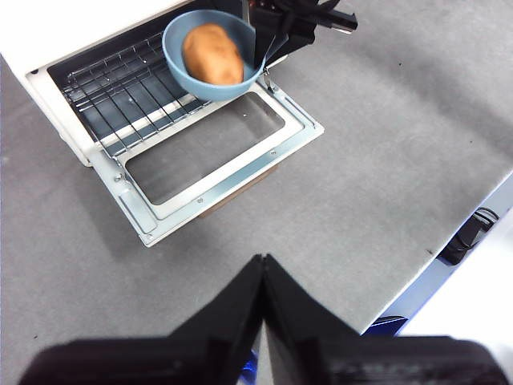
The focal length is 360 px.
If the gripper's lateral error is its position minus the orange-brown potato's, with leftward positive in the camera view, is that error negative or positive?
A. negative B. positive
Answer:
A
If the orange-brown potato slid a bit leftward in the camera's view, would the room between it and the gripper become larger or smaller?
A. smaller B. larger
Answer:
B
